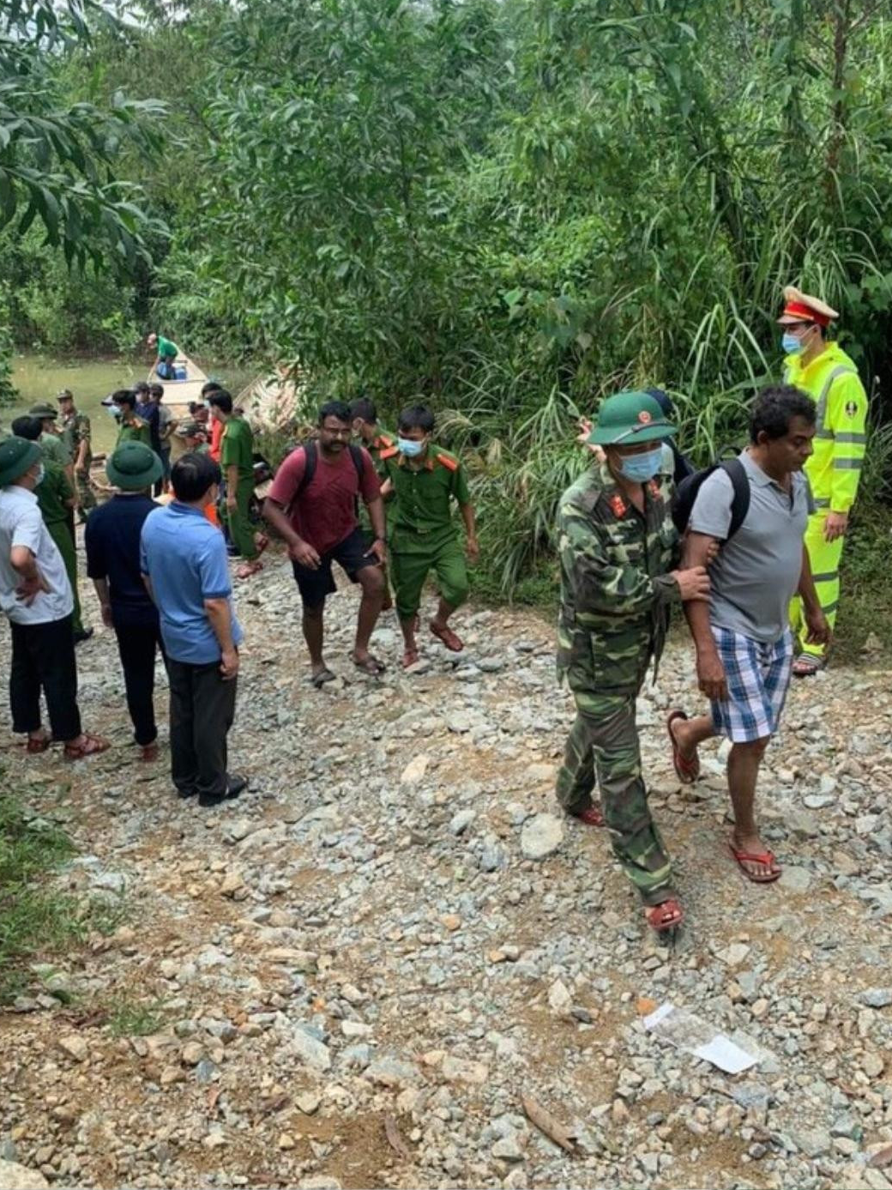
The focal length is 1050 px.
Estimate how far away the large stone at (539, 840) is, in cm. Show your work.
Endpoints: (542, 813), (542, 860)
Actual size ≈ 18.2 cm
Apparent size = 860 − 813 = 47 px
Depth = focal length × actual size / apparent size = 1050 × 18.2 / 47 = 406.6 cm
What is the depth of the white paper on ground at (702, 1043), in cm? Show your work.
Endpoints: (649, 1014), (755, 1068)
Actual size ≈ 35.6 cm
Apparent size = √((755 − 649)² + (1068 − 1014)²) = 119 px
Depth = focal length × actual size / apparent size = 1050 × 35.6 / 119 = 314.1 cm
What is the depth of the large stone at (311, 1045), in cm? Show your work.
Endpoints: (293, 1029), (330, 1069)
Actual size ≈ 16.3 cm
Apparent size = √((330 − 293)² + (1069 − 1029)²) = 54 px
Depth = focal length × actual size / apparent size = 1050 × 16.3 / 54 = 316.9 cm
